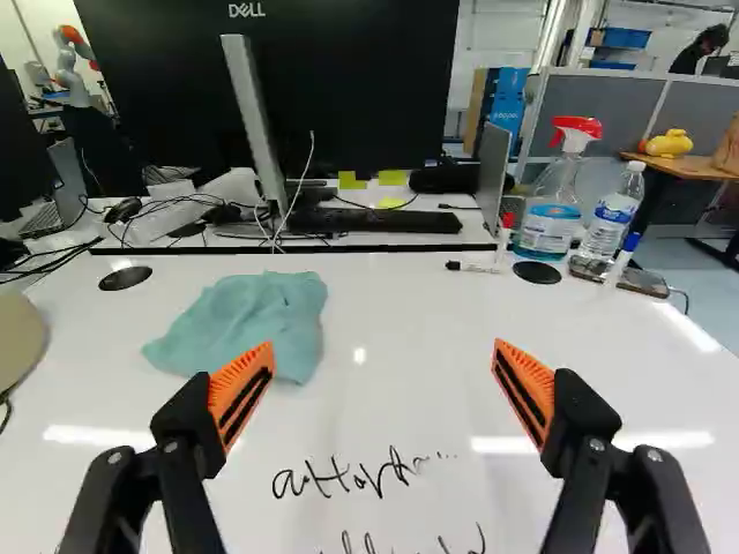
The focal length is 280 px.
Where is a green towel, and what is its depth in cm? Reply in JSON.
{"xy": [248, 322], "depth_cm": 39.2}
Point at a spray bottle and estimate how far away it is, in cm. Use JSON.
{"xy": [551, 196], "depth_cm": 52.8}
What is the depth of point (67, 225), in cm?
84.5
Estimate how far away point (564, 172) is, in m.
0.489
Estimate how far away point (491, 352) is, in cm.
38.6
